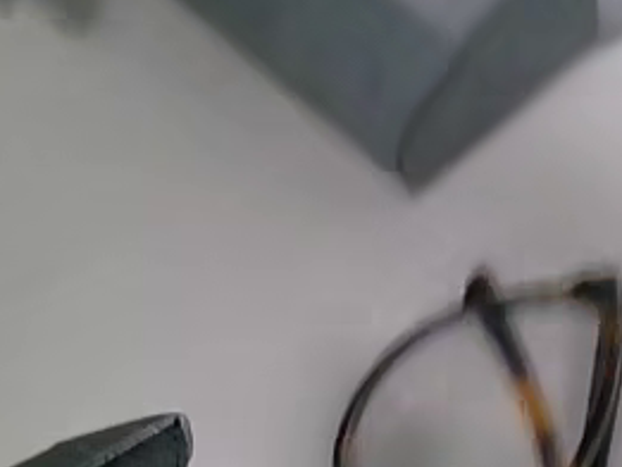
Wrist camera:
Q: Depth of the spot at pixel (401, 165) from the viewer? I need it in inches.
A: About 7.2 in from the camera.
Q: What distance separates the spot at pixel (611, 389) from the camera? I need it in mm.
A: 157 mm, roughly.
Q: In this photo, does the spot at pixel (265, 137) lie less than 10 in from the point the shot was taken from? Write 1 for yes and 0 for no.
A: 1
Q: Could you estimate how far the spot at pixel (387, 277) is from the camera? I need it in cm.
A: I'd say 17.7 cm.
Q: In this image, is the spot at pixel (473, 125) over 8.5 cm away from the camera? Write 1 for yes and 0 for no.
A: 1
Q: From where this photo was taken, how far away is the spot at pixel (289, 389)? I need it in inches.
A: 6.5 in, roughly.
